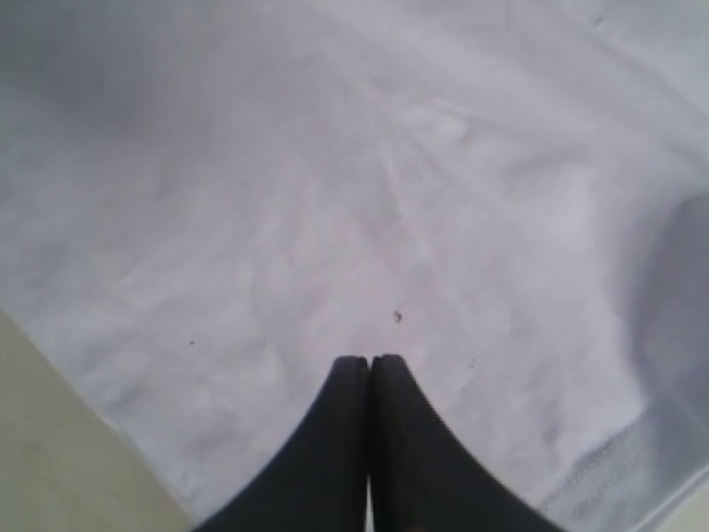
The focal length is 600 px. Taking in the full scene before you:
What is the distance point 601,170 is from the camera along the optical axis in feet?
0.607

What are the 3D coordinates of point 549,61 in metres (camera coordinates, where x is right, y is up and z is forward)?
(0.061, 0.063, 0.184)

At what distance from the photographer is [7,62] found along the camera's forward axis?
0.176 m

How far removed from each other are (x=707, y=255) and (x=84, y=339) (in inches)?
7.59

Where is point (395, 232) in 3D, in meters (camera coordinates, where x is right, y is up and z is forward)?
(0.013, 0.010, 0.187)

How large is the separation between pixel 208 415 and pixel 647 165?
0.513ft

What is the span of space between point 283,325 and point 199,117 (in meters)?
0.068

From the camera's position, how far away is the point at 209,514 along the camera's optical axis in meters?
0.191

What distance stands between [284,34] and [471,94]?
60mm

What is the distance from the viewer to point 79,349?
0.188 metres

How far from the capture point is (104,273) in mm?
185

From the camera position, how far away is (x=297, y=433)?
0.290ft

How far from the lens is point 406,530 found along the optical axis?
65mm

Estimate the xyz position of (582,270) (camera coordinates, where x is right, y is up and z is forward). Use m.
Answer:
(0.071, -0.001, 0.186)

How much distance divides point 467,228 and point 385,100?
4.7cm

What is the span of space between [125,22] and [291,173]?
0.064m

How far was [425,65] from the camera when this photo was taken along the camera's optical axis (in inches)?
7.20

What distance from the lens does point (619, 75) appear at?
7.22 inches
